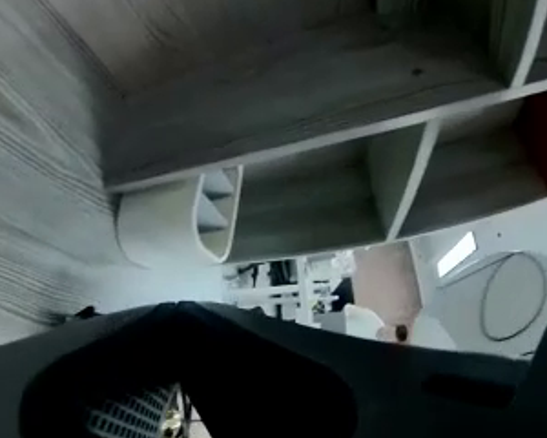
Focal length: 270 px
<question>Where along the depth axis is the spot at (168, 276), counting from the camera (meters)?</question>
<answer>It's 0.310 m away.</answer>
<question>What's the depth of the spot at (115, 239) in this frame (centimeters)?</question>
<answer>I'd estimate 22.2 cm.</answer>
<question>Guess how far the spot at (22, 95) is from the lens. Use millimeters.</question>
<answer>Depth: 125 mm.</answer>
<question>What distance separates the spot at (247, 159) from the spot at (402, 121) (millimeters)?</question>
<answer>Straight line: 107 mm.</answer>
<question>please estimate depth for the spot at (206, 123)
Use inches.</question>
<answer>It's roughly 8.5 in from the lens.</answer>
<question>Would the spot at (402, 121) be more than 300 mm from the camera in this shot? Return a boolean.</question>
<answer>False</answer>
